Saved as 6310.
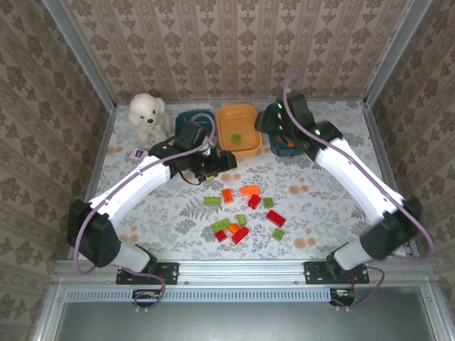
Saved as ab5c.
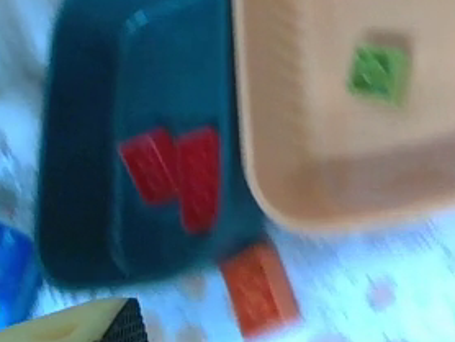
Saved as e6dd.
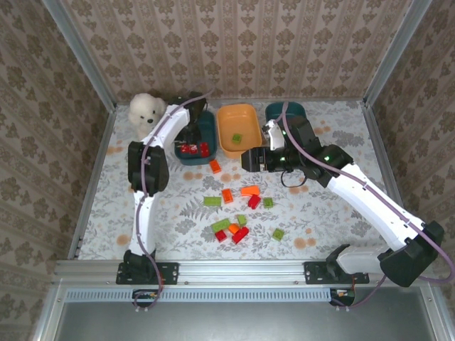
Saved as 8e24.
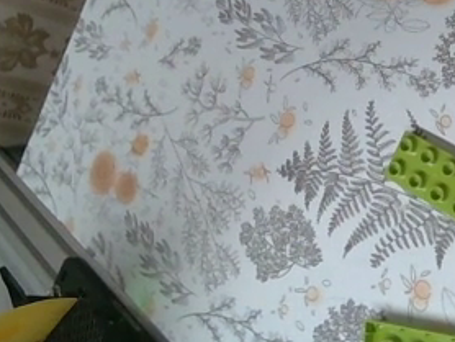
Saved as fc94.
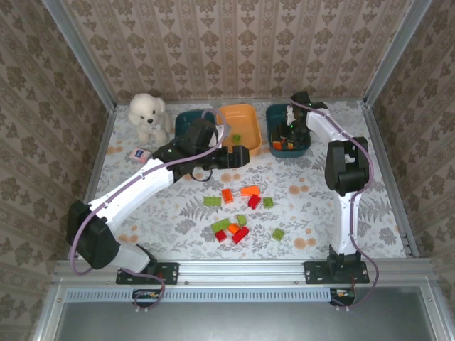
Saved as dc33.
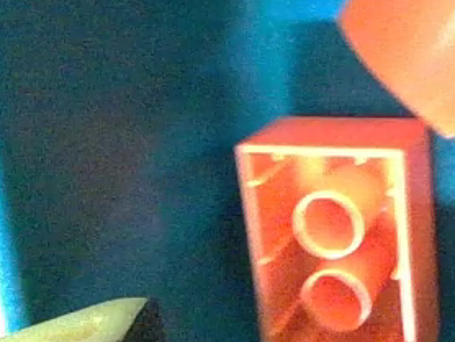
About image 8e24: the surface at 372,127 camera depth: 40.9 centimetres
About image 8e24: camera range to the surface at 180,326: 51.5 centimetres
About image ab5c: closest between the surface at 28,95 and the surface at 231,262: the surface at 231,262
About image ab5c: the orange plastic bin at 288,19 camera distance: 43.6 centimetres
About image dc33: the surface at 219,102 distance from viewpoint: 13.1 centimetres
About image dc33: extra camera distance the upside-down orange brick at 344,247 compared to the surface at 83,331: 3.6 centimetres
